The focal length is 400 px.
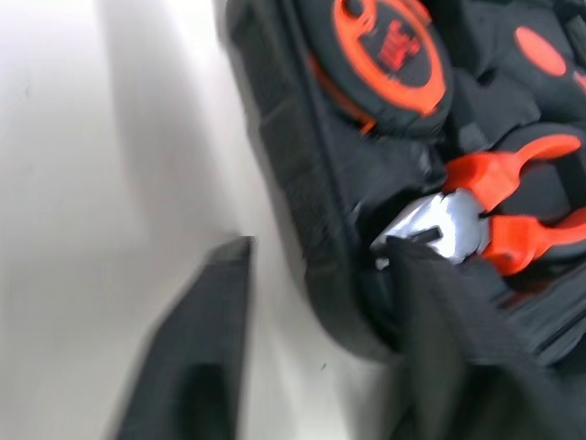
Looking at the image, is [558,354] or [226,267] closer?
[226,267]

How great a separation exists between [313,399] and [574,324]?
10.3 cm

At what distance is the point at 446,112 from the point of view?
13.8cm

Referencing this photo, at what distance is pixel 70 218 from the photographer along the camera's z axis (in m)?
0.09

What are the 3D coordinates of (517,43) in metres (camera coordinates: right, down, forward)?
(0.093, -0.073, 0.166)

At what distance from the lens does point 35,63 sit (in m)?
0.10

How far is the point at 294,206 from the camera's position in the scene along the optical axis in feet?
0.38

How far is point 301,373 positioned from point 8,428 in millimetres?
69

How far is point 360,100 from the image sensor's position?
11.3 cm

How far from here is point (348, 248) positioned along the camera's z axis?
103 mm

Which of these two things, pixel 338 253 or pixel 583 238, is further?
pixel 583 238

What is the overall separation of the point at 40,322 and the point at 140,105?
2.35 inches

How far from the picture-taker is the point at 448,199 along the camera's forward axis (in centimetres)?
12.4

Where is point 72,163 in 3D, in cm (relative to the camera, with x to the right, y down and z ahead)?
(-5.4, -1.4, 9.5)

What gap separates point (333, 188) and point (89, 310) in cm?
6.6

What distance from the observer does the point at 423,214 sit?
117mm

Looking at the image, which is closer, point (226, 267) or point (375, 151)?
point (226, 267)

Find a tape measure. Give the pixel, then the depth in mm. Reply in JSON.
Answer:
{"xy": [387, 46], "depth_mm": 121}
